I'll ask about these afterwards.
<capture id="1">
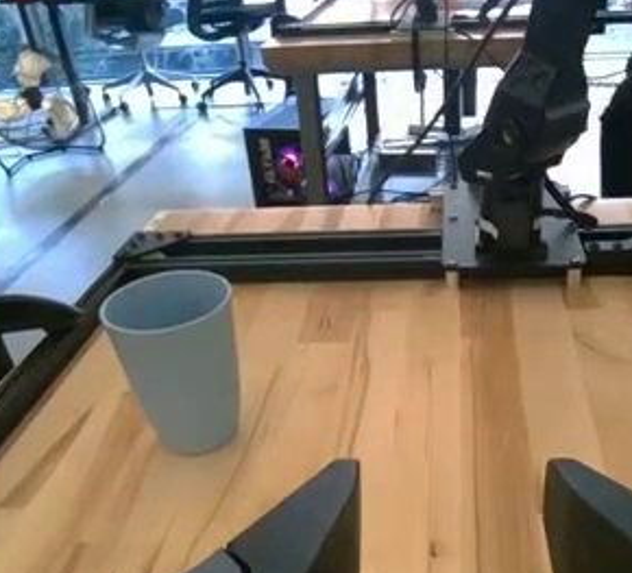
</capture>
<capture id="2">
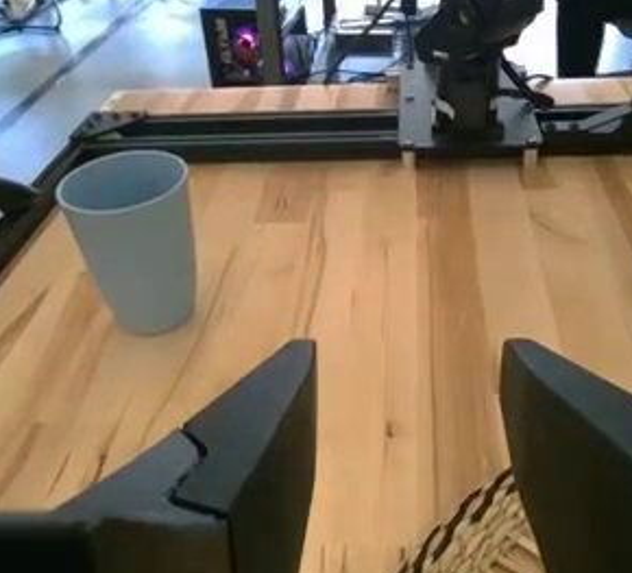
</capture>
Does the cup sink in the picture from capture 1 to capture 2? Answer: No.
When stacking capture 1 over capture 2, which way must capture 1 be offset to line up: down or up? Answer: Up.
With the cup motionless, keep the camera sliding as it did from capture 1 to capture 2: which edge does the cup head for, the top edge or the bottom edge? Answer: The top edge.
